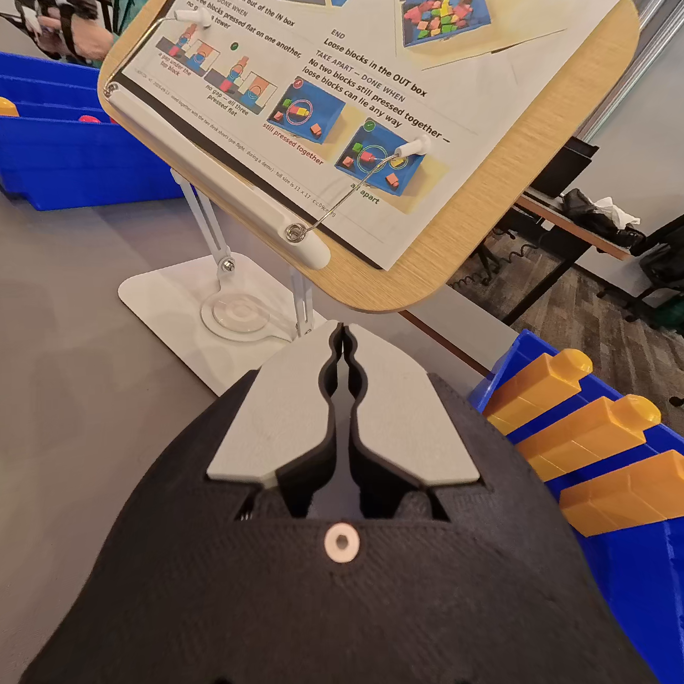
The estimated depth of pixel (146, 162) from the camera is 39.4 cm.
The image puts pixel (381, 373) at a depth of 9.5 cm.
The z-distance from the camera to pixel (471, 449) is 7.1 cm.
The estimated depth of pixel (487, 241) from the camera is 334.7 cm.
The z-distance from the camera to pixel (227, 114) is 20.4 cm.
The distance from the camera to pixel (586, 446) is 25.9 cm.
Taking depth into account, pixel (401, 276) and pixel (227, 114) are 17.4 cm apart.
